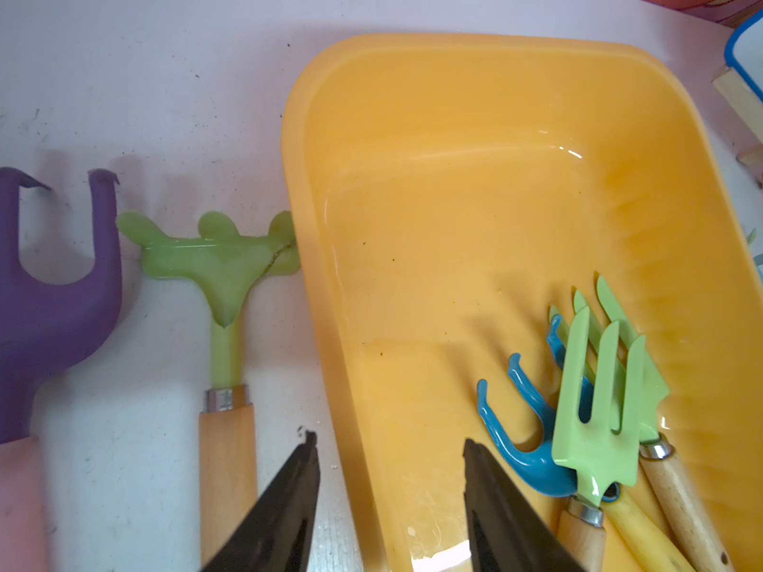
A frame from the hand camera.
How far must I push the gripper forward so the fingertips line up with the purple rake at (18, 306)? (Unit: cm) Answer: Roughly 4.2 cm.
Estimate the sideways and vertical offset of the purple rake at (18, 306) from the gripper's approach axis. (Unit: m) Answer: Left by 0.141 m, then up by 0.025 m.
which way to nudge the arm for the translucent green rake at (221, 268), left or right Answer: Left.
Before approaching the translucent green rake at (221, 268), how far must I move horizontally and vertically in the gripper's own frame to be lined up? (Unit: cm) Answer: Left by 8.1 cm, then up by 2.3 cm.
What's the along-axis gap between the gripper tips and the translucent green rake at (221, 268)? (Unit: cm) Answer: Roughly 8.0 cm.
